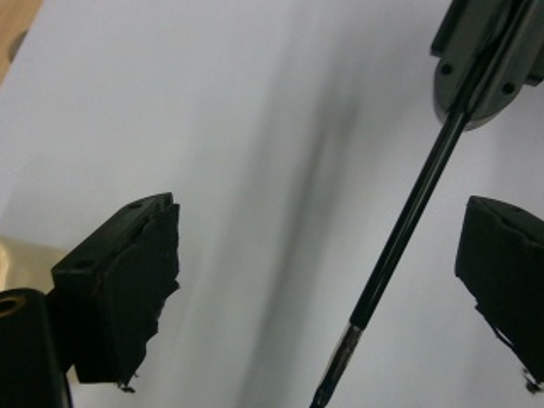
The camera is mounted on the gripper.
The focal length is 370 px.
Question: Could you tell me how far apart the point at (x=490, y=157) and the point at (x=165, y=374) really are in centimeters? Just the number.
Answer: 27.8

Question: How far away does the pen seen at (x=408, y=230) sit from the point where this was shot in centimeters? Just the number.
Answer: 10.9

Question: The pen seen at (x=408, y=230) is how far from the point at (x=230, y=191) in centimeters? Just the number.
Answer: 19.0

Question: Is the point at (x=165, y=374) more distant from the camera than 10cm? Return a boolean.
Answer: true

